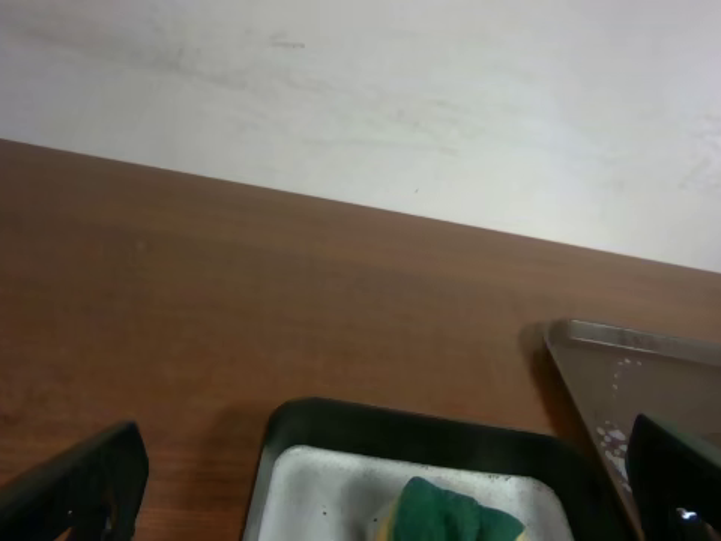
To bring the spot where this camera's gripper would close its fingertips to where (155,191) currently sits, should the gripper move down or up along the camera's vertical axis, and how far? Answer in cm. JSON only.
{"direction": "up", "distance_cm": 11.8}

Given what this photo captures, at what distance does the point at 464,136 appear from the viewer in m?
0.59

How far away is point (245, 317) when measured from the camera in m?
0.39

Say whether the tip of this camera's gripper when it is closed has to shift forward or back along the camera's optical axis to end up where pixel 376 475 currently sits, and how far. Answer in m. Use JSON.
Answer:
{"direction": "forward", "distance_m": 0.183}

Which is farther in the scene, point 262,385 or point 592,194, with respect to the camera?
point 592,194

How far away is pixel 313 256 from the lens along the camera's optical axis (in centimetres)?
49.0

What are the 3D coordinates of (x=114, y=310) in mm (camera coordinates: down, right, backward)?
(29, -177, -363)

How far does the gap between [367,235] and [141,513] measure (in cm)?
37.0

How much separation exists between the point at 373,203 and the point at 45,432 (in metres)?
0.44

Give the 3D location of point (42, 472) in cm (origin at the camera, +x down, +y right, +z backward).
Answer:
(3.0, -4.7, -7.5)

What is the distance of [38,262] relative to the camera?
15.44 inches

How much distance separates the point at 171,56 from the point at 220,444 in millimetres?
432

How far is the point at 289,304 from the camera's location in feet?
1.36

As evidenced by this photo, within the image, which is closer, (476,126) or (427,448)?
(427,448)

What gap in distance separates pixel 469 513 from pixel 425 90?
0.46 m

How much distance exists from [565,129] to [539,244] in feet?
0.49

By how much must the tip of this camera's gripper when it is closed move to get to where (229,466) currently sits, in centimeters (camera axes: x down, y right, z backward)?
(7.4, -7.7, -17.8)

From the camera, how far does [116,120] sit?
56.7 cm

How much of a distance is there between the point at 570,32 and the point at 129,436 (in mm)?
604

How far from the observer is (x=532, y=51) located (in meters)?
0.55

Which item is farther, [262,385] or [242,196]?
[242,196]

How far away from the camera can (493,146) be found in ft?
1.96

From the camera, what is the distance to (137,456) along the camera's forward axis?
0.314ft

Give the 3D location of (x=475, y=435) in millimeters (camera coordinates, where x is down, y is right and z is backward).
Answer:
(97, 68, -284)

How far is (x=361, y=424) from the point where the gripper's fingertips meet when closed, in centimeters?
19.1

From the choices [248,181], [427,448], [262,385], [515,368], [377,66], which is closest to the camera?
[427,448]

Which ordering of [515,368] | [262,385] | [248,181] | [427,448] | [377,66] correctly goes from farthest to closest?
[248,181] > [377,66] > [515,368] > [262,385] > [427,448]
